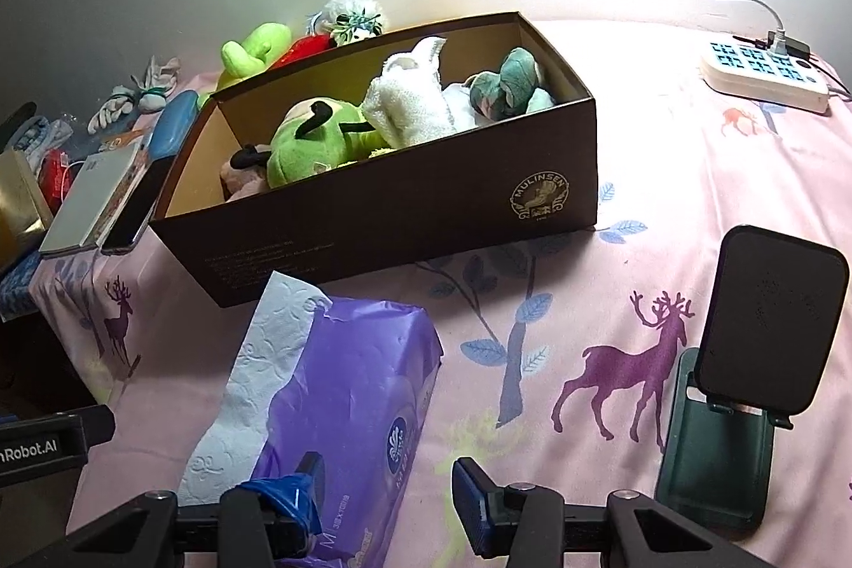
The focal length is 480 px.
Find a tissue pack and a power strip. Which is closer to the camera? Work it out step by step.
Tissue pack: pixel (356, 395), depth ~ 23.8 cm
Power strip: pixel (734, 67), depth ~ 35.8 cm
Comparison: 23.8 < 35.8
Closer to the camera: tissue pack
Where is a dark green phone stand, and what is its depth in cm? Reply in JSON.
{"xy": [759, 360], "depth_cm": 17.4}
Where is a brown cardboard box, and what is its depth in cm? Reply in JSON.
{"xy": [473, 188], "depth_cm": 29.5}
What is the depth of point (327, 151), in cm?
34.6
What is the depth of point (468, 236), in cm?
33.8
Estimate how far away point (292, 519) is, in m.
0.094
